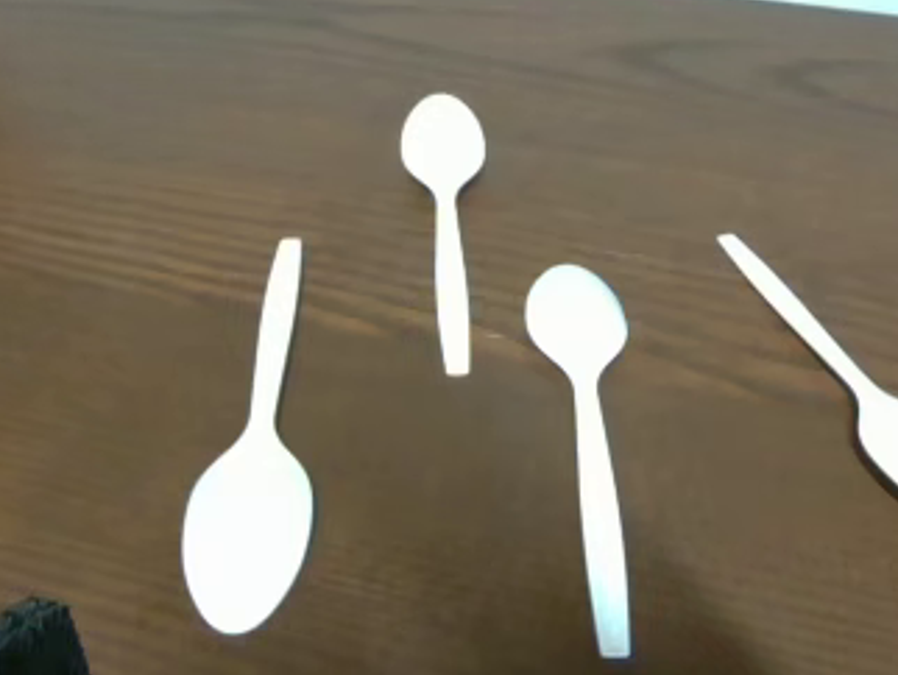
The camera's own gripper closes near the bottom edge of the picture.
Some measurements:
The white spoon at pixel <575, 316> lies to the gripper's right.
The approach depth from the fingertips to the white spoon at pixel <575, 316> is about 24 cm.
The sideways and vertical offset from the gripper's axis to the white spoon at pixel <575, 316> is 3 cm to the right and 7 cm down.
